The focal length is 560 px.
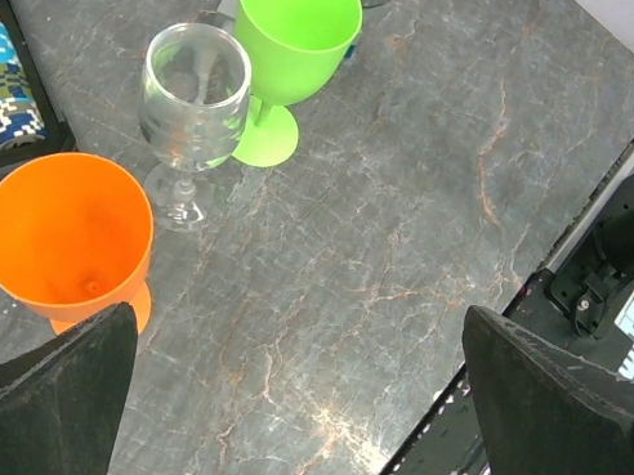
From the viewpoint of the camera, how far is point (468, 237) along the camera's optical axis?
537mm

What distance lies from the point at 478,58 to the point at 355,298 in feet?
1.06

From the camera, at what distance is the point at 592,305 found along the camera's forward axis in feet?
1.75

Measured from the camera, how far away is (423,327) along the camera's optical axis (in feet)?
1.61

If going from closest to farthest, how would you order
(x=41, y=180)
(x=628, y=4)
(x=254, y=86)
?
(x=41, y=180) → (x=254, y=86) → (x=628, y=4)

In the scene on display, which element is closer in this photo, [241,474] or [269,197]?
[241,474]

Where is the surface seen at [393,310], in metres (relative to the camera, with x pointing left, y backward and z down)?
(-0.067, -0.489, 0.065)

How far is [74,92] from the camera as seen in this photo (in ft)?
1.58

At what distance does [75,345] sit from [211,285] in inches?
13.64

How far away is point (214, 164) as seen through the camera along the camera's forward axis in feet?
1.19

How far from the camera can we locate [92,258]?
0.37 meters

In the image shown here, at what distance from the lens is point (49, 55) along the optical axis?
1.605 feet

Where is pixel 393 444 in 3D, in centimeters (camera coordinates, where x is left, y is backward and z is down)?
(-6.2, -44.7, 16.8)

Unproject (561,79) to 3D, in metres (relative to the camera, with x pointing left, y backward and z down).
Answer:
(-0.282, -0.649, -0.183)

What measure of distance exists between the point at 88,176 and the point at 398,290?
288 mm

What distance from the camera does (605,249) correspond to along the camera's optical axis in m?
0.55

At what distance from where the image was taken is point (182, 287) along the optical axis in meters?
0.45

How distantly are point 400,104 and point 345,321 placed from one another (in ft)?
0.78

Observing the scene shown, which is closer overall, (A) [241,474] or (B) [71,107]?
(A) [241,474]

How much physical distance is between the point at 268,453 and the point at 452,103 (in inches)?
15.53

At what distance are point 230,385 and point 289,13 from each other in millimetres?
285

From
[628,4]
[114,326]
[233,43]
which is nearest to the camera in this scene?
[114,326]

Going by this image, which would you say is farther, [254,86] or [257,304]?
[257,304]
